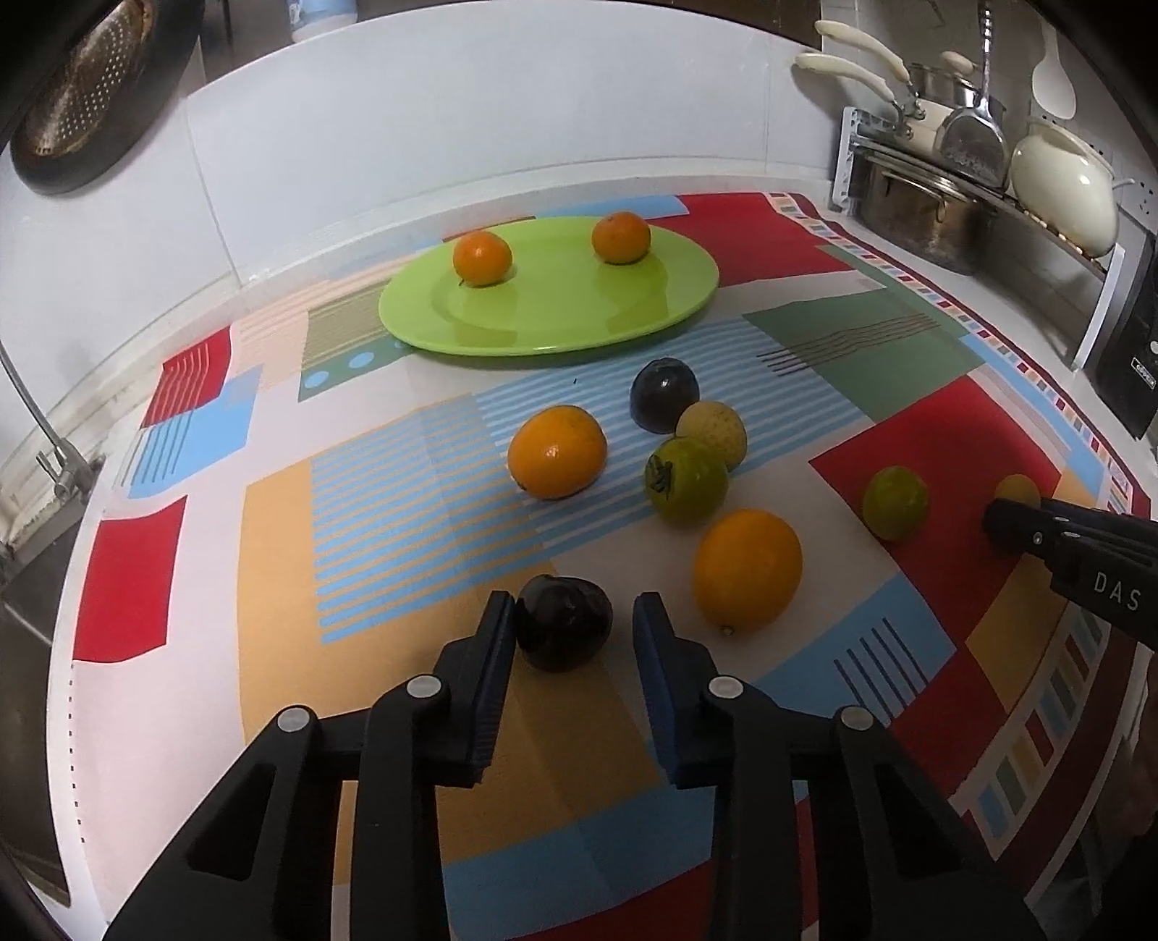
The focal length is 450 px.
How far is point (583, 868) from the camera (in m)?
0.085
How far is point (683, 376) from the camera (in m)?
0.169
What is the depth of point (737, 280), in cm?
27.7
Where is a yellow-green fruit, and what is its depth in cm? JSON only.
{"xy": [713, 423], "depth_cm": 15.3}
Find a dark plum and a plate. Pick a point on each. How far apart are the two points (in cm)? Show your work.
Dark plum: at (561, 615), depth: about 10.7 cm
Plate: at (561, 299), depth: about 25.8 cm
Difference across the image: about 15.0 cm
Depth difference = 25.8 - 10.7 = 15.1 cm
Straight-line distance = sqrt(difference across the image^2 + depth difference^2) = sqrt(15.0^2 + 15.1^2) = 21.3 cm
